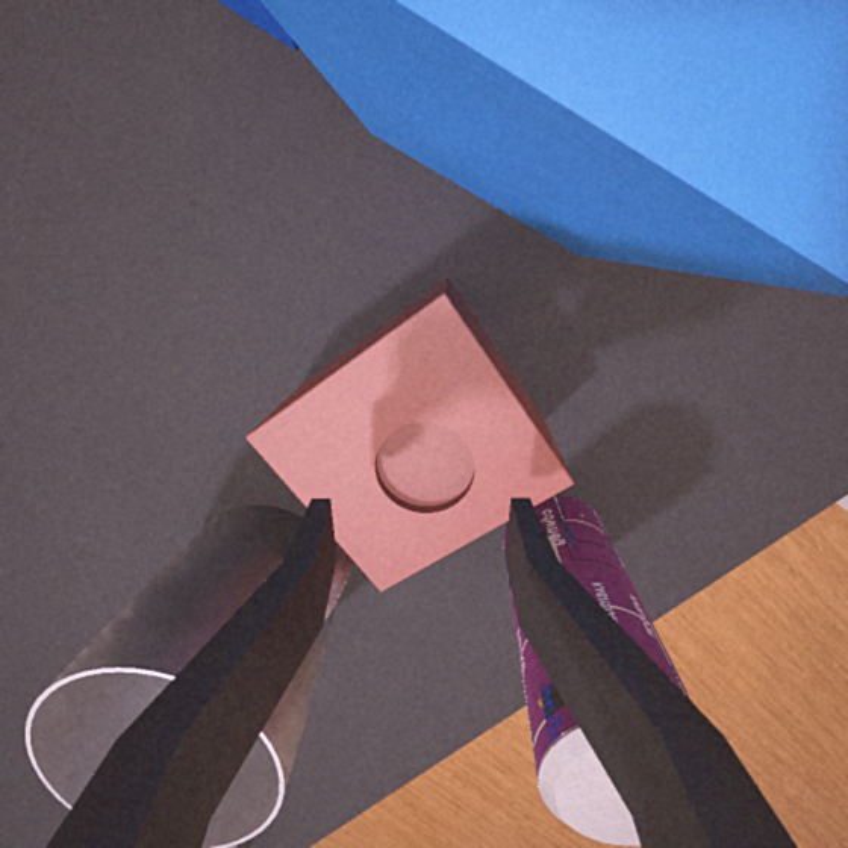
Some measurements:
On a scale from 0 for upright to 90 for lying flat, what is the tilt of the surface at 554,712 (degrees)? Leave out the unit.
0

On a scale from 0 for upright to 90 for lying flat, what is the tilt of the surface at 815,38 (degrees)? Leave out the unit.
90

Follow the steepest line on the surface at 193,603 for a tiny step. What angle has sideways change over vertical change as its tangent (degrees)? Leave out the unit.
2

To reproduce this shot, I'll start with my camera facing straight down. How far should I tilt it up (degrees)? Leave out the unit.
21

